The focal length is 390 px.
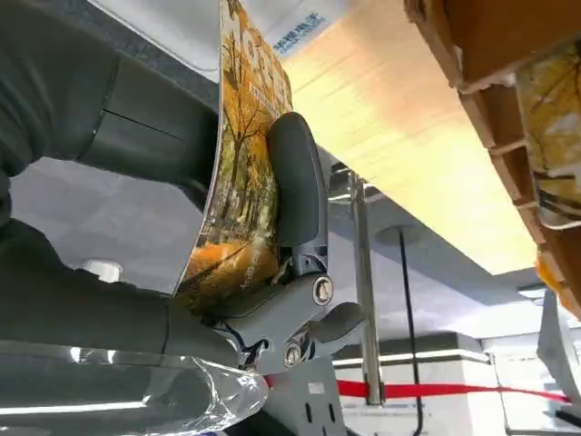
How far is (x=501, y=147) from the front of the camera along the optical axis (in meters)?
0.13

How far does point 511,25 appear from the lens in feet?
0.40

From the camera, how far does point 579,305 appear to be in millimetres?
181

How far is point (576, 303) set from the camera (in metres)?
0.18

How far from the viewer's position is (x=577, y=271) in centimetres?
19.1

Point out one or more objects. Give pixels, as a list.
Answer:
- card (241, 173)

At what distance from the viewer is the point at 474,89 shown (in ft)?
0.41

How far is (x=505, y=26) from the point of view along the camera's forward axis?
0.12m
